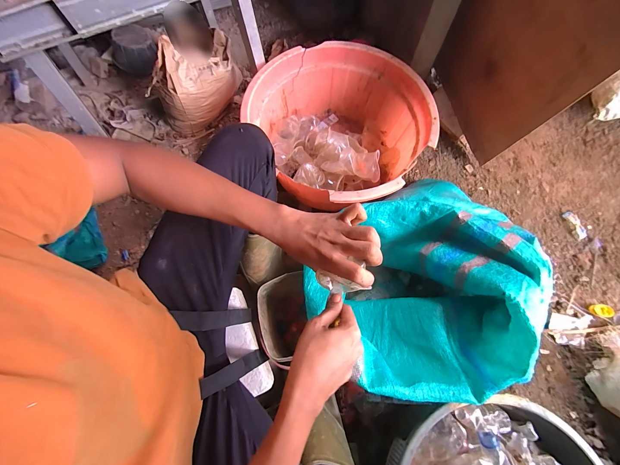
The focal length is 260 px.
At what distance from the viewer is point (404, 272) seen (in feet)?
2.689

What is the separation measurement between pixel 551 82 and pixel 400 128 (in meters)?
0.381

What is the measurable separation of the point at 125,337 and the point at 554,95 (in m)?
1.022

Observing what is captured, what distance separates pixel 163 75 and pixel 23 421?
1050 millimetres

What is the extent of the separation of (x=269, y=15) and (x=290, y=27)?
148mm

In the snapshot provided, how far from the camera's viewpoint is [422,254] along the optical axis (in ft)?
2.093

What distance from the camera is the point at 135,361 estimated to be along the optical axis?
29.1cm

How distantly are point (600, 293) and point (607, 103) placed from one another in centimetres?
67.2

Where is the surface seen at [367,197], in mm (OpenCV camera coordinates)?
(145, -90, 669)

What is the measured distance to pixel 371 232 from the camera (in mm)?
295

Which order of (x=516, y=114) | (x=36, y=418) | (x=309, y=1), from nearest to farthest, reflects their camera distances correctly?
(x=36, y=418), (x=516, y=114), (x=309, y=1)

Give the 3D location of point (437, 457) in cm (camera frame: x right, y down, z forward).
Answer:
(25.5, 44.9, 52.6)

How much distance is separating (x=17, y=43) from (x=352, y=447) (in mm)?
1220

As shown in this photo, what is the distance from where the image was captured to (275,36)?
4.264 feet

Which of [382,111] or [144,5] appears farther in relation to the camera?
[382,111]

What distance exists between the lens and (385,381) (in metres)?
0.515

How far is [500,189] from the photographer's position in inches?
38.01

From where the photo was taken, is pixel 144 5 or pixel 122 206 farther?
pixel 122 206

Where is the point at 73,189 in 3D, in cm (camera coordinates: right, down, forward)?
(-23.2, -4.2, 25.7)

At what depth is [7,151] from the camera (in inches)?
8.77

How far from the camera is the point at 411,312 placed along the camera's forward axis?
2.062 ft

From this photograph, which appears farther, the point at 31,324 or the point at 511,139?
the point at 511,139

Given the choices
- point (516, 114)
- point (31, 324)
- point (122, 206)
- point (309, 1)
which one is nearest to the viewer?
point (31, 324)
